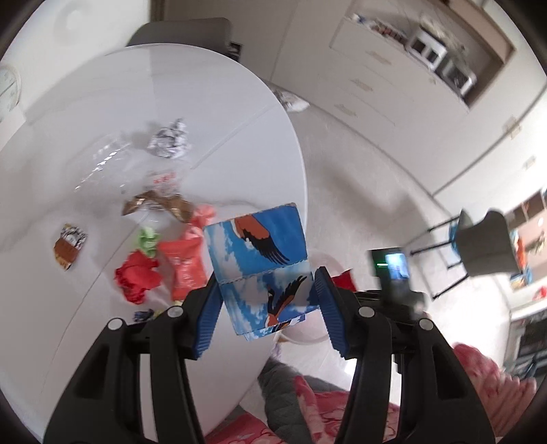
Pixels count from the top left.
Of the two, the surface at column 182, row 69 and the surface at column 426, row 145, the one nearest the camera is the surface at column 182, row 69.
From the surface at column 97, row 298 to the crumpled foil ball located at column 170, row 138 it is 26 centimetres.
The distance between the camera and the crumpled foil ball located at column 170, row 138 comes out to 28 centimetres.
